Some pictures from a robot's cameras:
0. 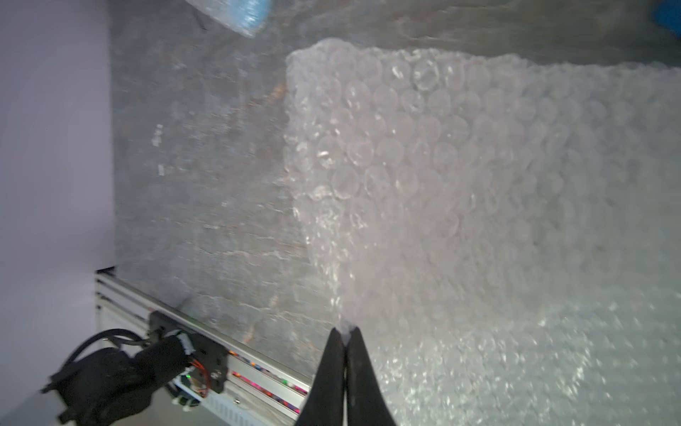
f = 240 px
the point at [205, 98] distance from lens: 13.9 inches
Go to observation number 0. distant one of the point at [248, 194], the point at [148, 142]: the point at [148, 142]
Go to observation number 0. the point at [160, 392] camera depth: 17.9 inches
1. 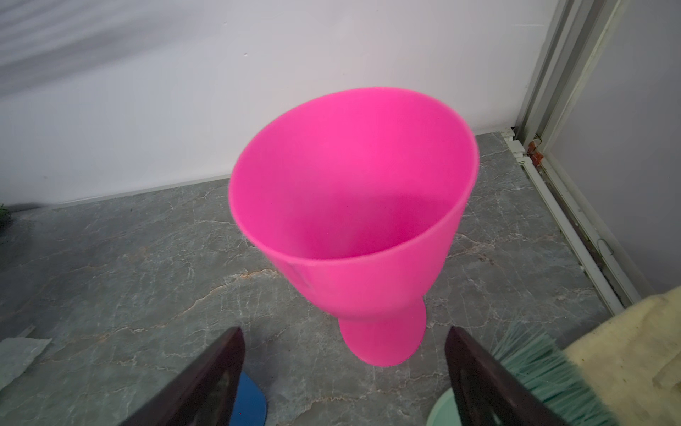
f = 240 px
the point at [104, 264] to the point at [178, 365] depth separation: 4.1 inches
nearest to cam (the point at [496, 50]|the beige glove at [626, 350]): the beige glove at [626, 350]
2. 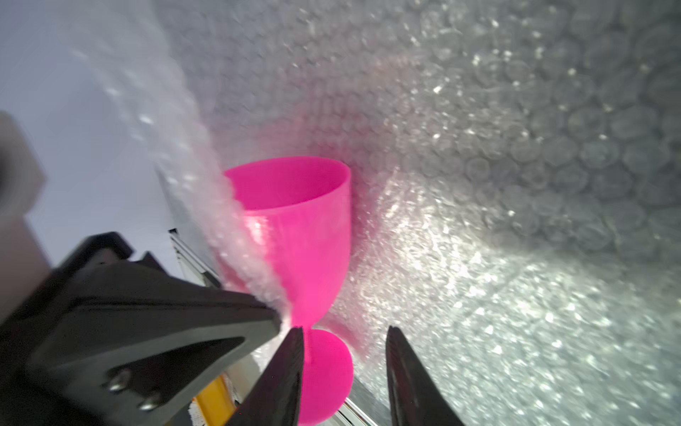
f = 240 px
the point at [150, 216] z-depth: 22.3 inches
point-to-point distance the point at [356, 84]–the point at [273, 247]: 3.7 inches
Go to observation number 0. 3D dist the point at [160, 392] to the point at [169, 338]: 6.1 inches
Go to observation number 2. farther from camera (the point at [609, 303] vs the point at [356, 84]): the point at [356, 84]
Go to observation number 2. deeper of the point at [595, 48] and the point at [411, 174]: the point at [411, 174]
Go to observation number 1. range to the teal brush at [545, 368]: 6.0 inches
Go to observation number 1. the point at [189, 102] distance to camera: 12.2 inches
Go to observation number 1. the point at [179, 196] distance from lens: 14.8 inches
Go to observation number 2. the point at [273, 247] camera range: 3.8 inches
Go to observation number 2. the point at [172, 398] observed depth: 3.9 inches
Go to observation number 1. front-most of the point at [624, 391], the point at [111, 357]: the point at [624, 391]
